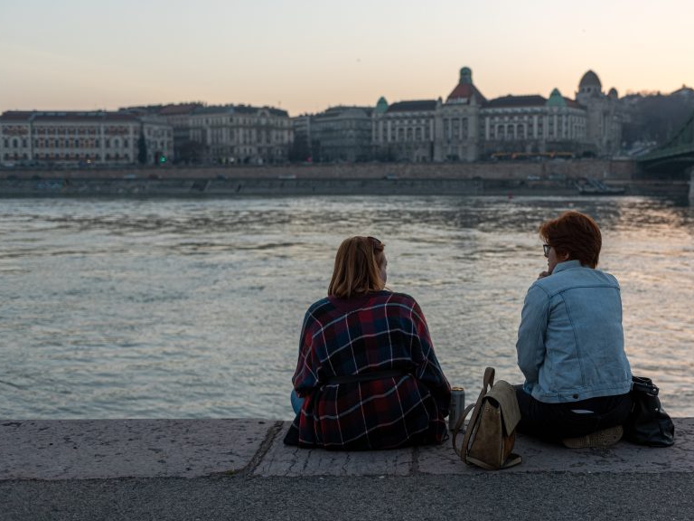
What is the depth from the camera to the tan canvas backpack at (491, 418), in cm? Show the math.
Edges: (487, 367), (491, 470)
True size across the view ≈ 39.4 cm
Size in pixels = √((491 − 487)² + (470 − 367)²) = 103 px
Focal length ≈ 890 px
Depth = focal length × true size ÷ size in pixels = 890 × 39.4 ÷ 103 = 340.4 cm
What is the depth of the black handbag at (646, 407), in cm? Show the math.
Edges: (649, 378), (649, 447)
True size across the view ≈ 28.7 cm
Size in pixels = 447 − 378 = 69 px
Depth = focal length × true size ÷ size in pixels = 890 × 28.7 ÷ 69 = 370.2 cm
